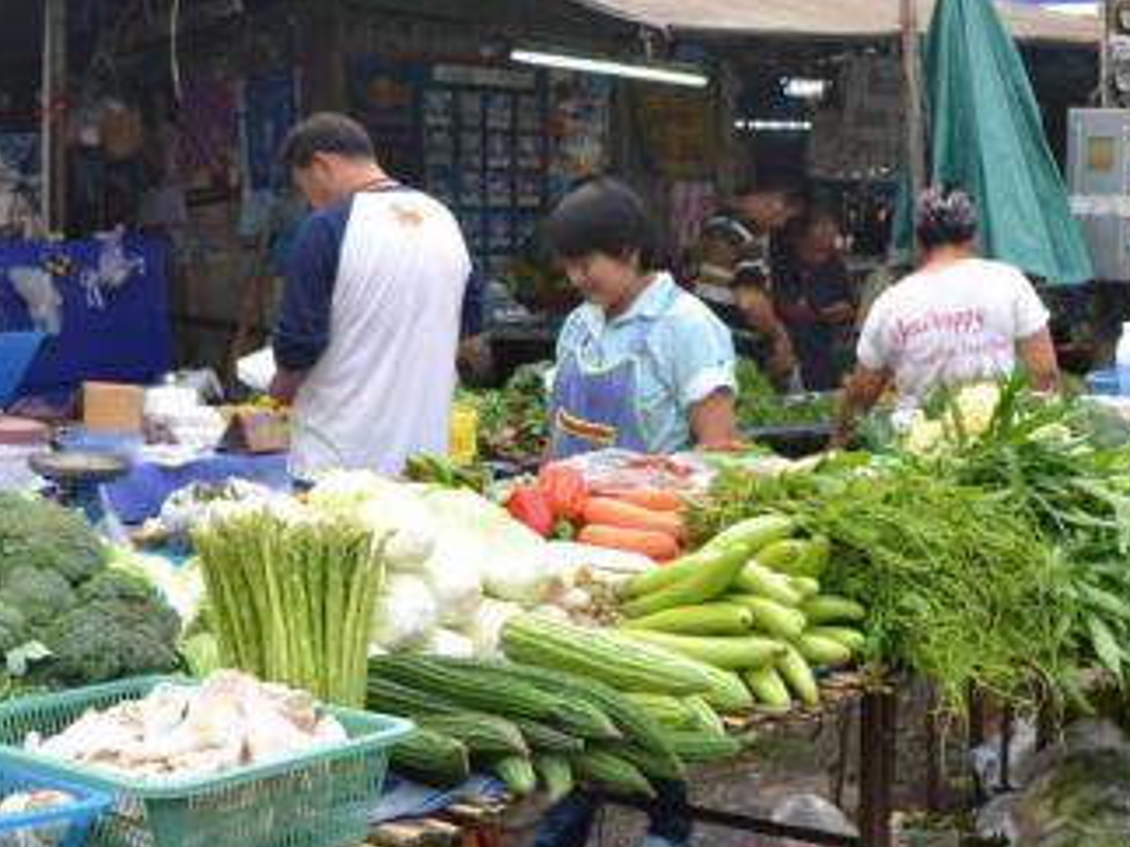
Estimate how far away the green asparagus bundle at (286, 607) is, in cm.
280.3
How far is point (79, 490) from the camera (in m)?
5.473
